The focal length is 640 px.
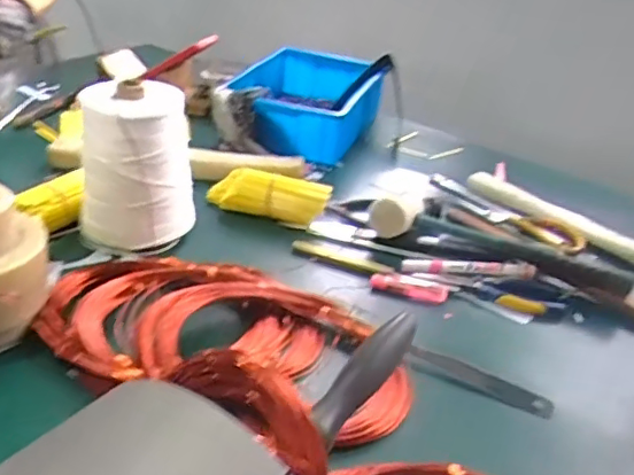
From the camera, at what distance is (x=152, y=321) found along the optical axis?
535 millimetres

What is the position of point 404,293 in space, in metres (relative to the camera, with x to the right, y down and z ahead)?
(0.093, 0.059, 0.679)

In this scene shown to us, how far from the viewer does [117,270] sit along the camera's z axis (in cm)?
65.7

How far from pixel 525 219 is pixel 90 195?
1.759 ft

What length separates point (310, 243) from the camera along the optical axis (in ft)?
2.40

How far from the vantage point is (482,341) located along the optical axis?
2.026 feet

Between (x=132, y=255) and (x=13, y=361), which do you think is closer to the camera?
(x=13, y=361)

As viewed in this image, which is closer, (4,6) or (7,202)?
(7,202)

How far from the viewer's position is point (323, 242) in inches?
29.23

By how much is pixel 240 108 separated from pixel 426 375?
514 mm

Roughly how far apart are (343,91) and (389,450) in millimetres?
780

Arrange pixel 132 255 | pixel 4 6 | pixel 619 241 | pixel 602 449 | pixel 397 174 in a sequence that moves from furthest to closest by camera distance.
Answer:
pixel 4 6 → pixel 397 174 → pixel 619 241 → pixel 132 255 → pixel 602 449

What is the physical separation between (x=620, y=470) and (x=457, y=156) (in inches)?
24.76

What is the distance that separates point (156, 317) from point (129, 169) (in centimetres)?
18.1

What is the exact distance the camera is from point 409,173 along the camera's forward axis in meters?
1.00

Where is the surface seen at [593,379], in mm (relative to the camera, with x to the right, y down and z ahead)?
(253, 130, 589)

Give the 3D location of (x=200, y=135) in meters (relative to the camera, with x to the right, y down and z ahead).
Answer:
(-0.188, -0.164, 1.038)

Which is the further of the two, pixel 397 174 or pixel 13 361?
pixel 397 174

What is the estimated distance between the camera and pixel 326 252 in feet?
2.38

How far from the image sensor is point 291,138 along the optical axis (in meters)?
0.95

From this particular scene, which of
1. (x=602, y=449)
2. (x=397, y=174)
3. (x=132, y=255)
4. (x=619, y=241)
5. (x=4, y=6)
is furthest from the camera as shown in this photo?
(x=4, y=6)

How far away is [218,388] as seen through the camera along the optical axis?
0.28 m

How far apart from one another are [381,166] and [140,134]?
458mm
